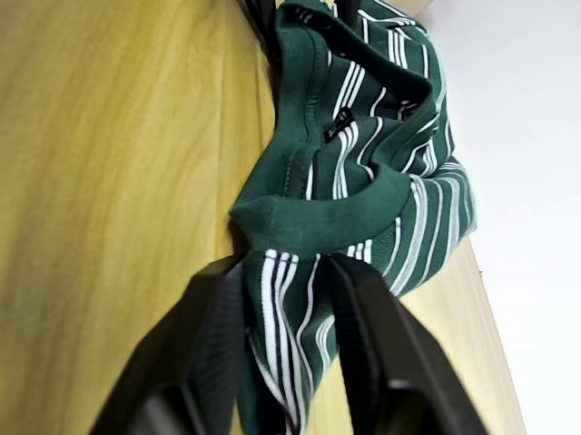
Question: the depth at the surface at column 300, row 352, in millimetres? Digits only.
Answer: 99

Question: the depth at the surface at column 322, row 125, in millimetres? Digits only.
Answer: 161

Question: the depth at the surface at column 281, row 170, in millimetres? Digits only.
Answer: 128

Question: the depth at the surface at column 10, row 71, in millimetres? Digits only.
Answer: 70

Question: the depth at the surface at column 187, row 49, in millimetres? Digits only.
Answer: 124

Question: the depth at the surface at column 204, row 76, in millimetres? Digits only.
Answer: 128

